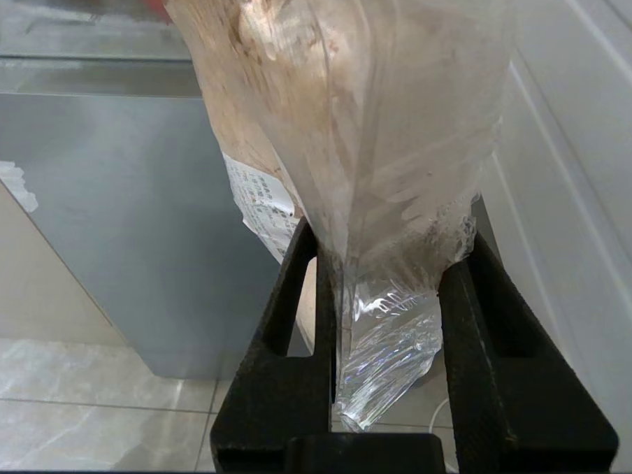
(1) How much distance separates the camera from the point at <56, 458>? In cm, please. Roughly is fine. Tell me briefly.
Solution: Somewhere near 101 centimetres.
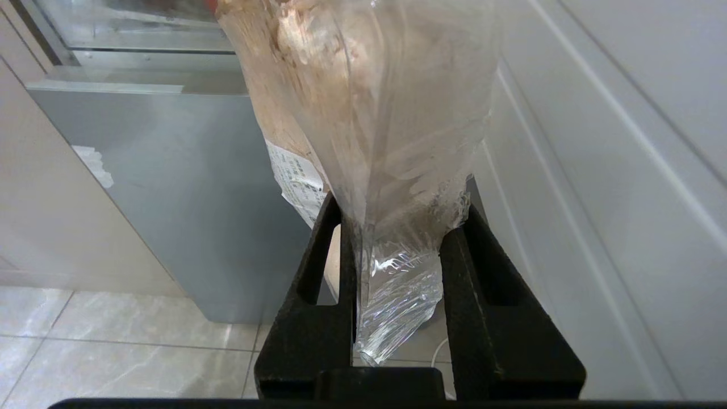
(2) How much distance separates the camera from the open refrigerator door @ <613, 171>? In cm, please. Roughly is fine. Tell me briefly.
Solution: Somewhere near 18 centimetres.
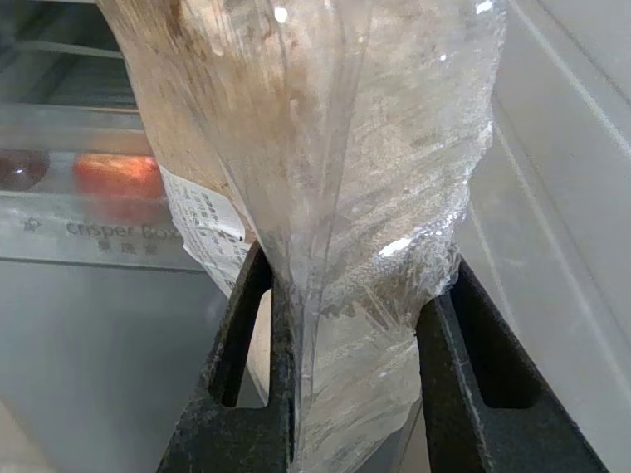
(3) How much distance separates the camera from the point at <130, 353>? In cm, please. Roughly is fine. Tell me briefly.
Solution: Somewhere near 72 centimetres.
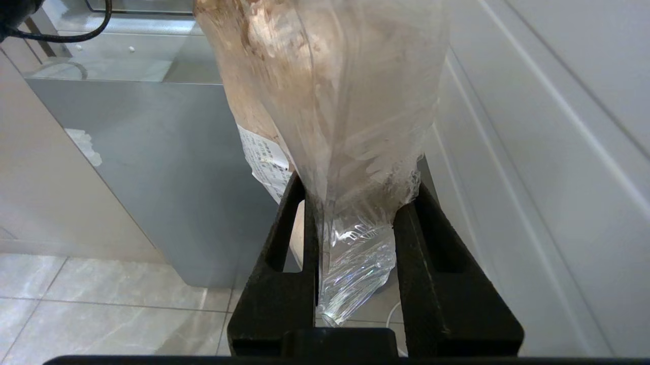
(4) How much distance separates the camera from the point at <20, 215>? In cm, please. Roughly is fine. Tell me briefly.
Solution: Somewhere near 94 centimetres.
